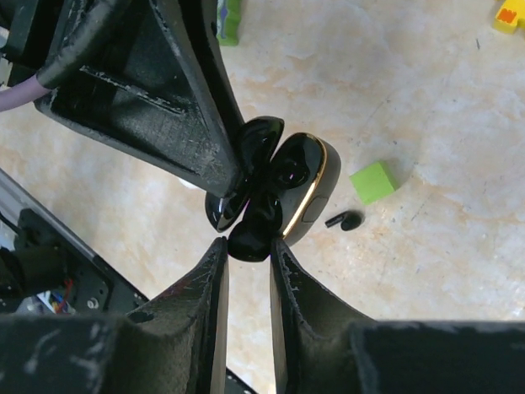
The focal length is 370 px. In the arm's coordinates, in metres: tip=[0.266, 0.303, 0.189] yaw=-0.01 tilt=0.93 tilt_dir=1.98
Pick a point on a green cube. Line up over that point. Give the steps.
Green cube: at (373, 182)
Where the gripper would land: (251, 244)
Error right in the picture ≈ 0.020 m
Error up in the picture ≈ 0.024 m
Picture right, in the arm's axes = (cos(yaw), sin(yaw)) = (cos(-0.01), sin(-0.01)) = (1.000, -0.010)
Picture up, in the arm's axes = (-sin(yaw), cos(yaw)) = (0.010, 1.000)
Move = error right · picture right + error up · picture up = 0.020 · (1.000, -0.010) + 0.024 · (0.010, 1.000) = (0.020, 0.024) m
New position = tip + move = (0.266, 0.303) + (0.020, 0.024) = (0.286, 0.327) m
Length of the move = √(0.020² + 0.024²) = 0.031 m
Lined up to begin with (within 0.02 m)? 0.031 ≥ 0.02, so no
